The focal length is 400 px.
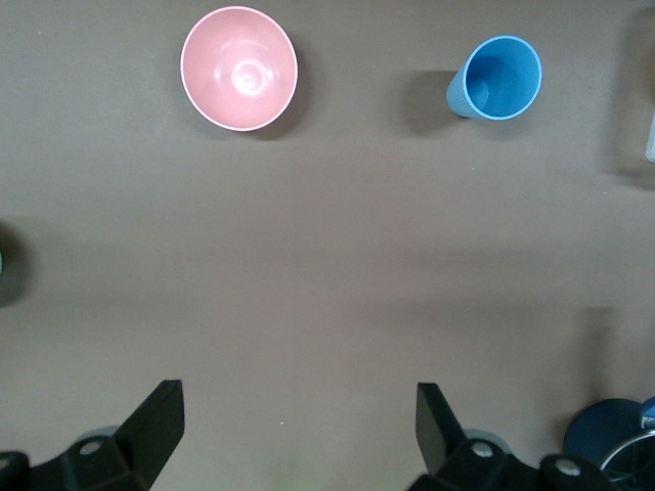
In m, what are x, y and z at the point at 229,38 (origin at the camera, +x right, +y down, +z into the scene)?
(-0.122, -0.253, 0.477)

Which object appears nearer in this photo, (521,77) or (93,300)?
(521,77)

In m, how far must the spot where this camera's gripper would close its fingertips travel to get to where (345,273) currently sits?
0.401

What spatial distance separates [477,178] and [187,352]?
485 mm

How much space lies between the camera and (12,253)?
1.827 feet

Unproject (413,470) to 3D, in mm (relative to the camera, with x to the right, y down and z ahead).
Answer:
(135, 359, 633)

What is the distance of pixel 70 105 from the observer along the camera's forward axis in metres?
0.514

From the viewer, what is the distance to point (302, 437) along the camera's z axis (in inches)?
24.41

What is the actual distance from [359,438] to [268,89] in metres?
0.530

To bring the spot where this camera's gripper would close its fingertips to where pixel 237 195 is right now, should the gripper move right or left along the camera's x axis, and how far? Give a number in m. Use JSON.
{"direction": "left", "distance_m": 0.115}

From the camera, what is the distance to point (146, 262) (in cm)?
55.9

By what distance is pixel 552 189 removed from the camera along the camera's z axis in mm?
537

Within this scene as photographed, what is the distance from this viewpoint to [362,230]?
55.0 cm

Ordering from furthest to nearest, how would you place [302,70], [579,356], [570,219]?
[579,356], [570,219], [302,70]

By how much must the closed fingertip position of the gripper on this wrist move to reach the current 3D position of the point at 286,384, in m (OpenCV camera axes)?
(-0.056, 0.148, 0.436)

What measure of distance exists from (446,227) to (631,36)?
0.329 m

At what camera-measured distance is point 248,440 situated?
62.2 centimetres

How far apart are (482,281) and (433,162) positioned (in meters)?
0.185

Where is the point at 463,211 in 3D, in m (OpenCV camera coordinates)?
(0.183, -0.049, 0.544)

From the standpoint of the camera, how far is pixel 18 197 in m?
0.540

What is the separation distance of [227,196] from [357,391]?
13.64 inches

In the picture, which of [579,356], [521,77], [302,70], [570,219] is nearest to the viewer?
[521,77]

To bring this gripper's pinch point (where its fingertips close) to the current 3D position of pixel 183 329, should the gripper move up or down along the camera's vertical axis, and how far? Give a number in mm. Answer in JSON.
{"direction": "down", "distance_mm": 62}

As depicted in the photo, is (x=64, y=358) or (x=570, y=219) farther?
(x=64, y=358)

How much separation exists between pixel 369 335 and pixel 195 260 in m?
0.272

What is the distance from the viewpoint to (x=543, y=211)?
21.39 inches

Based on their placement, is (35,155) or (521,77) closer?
(521,77)
